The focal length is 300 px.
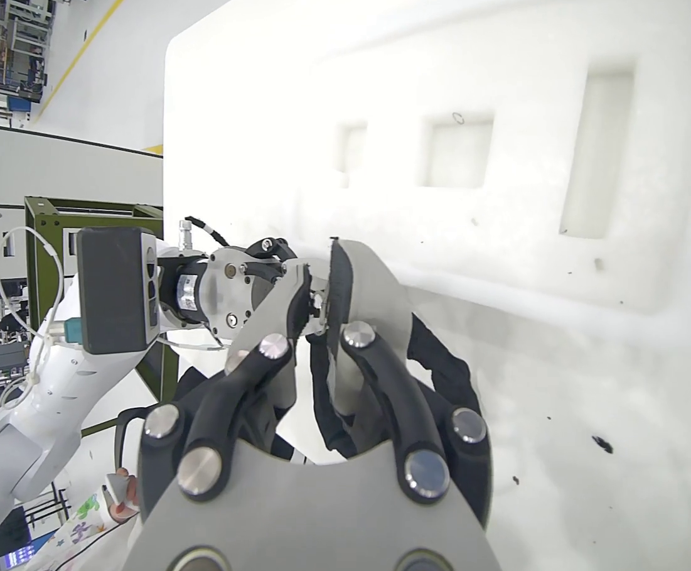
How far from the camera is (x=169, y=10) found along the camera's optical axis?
1654 mm

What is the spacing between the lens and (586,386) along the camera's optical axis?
216 millimetres

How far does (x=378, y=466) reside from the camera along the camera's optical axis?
64 mm

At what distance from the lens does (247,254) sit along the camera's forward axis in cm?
22.5

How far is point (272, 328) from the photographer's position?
0.094 meters

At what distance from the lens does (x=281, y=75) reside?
12.66 inches

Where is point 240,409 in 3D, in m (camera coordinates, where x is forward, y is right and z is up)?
(0.072, -0.026, -0.030)

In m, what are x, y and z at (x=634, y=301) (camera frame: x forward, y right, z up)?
(0.164, 0.159, -0.010)

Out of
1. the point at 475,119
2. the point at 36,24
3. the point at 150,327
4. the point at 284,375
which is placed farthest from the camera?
the point at 36,24

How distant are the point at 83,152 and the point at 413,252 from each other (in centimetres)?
188.4

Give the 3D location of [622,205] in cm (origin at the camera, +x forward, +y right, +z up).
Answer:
(16.3, 15.4, 4.4)

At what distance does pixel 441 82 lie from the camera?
0.208m

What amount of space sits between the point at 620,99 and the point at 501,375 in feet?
0.663

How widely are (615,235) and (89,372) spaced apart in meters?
0.426

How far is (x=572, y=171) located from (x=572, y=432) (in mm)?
187

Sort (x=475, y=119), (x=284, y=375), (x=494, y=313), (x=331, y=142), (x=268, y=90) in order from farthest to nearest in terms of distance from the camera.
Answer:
(x=268, y=90) → (x=331, y=142) → (x=494, y=313) → (x=475, y=119) → (x=284, y=375)

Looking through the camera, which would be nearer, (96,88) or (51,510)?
(96,88)

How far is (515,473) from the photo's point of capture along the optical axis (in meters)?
0.253

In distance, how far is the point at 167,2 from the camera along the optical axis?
1658 millimetres

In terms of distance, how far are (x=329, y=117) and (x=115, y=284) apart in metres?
0.224

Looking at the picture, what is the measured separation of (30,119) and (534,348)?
754.2 centimetres

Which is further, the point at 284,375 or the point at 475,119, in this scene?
the point at 475,119

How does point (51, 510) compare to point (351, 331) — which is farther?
point (51, 510)
